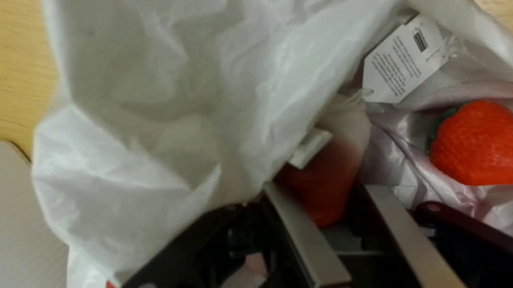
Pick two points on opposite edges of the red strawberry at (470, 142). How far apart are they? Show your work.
Physical span: about 4.1 cm
Edge pixels: (470, 102), (470, 185)
Span in the image = 185 - 102 = 83 px
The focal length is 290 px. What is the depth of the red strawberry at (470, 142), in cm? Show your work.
Depth = focal length * physical span / span in the image = 290 * 4.1 / 83 = 14.3 cm
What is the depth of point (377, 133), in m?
0.171
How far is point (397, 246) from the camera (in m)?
0.090
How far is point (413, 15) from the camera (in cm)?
14.8
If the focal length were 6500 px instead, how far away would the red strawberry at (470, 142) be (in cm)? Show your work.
Depth = focal length * physical span / span in the image = 6500 * 4.1 / 83 = 321.1 cm
